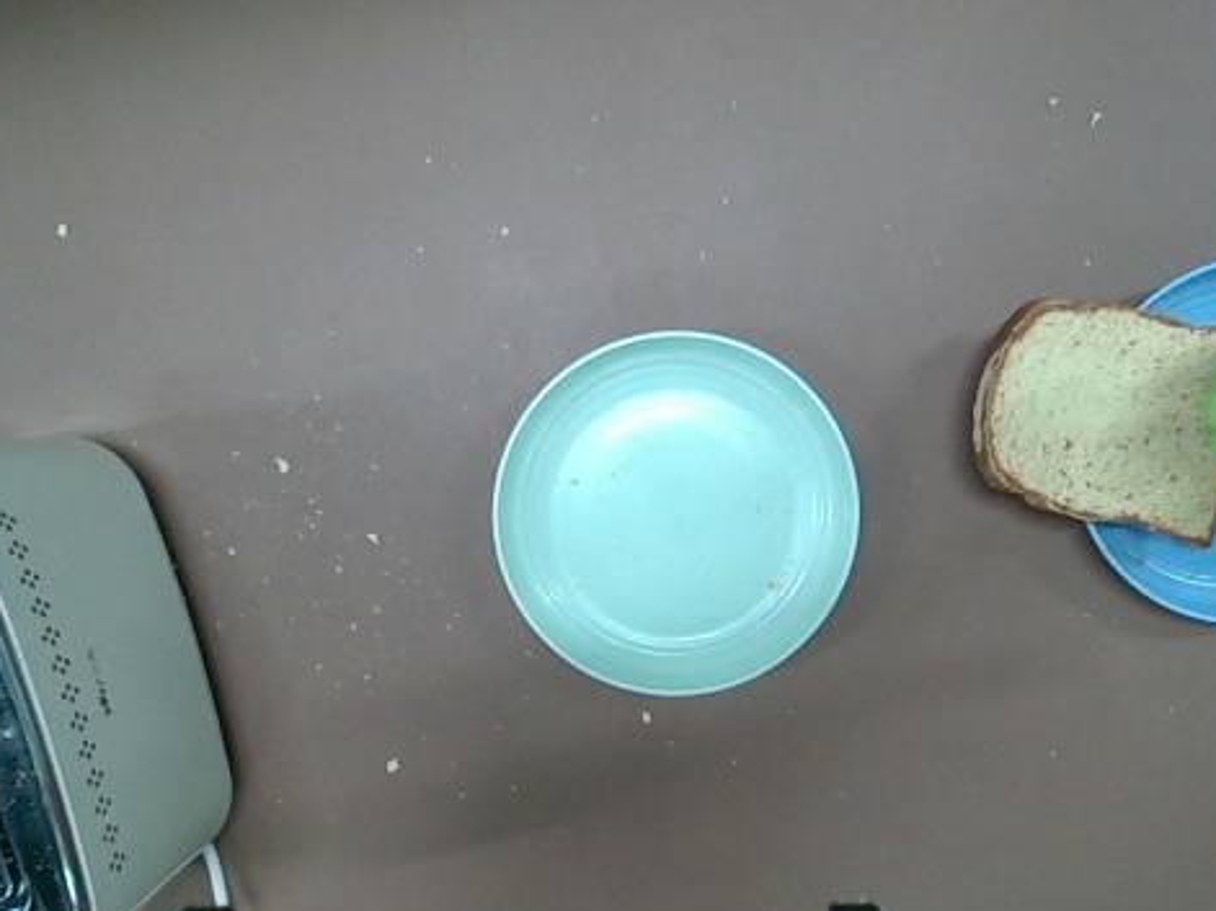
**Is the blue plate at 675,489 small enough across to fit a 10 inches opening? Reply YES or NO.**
YES

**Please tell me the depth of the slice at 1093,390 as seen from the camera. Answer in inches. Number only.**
19.7

